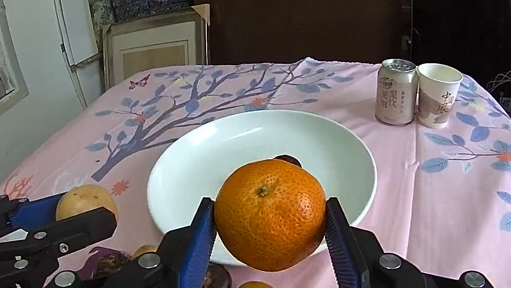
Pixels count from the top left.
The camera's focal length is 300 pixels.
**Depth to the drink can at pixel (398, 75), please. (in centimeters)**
39.0 cm

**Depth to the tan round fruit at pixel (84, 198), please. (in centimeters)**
14.3 cm

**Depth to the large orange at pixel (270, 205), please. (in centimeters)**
10.3 cm

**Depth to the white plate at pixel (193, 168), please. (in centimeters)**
37.0 cm

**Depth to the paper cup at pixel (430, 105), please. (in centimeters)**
39.0 cm

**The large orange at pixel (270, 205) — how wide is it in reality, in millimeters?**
42 mm

